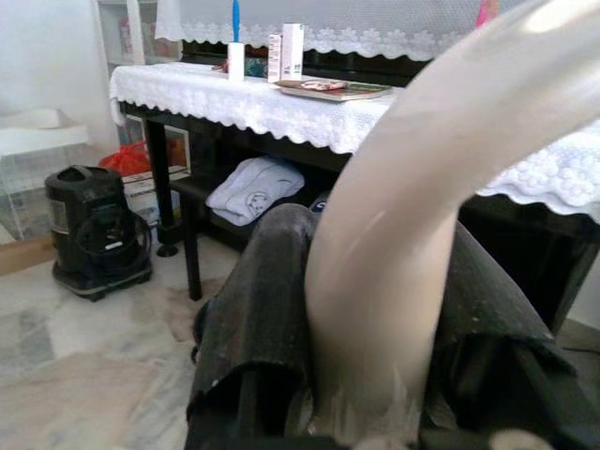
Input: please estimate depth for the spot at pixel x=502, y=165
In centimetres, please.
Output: 7.3 centimetres.
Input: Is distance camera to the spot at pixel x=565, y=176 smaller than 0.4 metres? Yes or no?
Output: No.
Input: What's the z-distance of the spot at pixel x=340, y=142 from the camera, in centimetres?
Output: 78.9 centimetres.
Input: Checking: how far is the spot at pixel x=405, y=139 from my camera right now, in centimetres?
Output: 7.4 centimetres.
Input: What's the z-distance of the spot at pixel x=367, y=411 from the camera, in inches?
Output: 2.5 inches.
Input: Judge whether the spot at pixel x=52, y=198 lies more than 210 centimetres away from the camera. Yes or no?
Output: No.
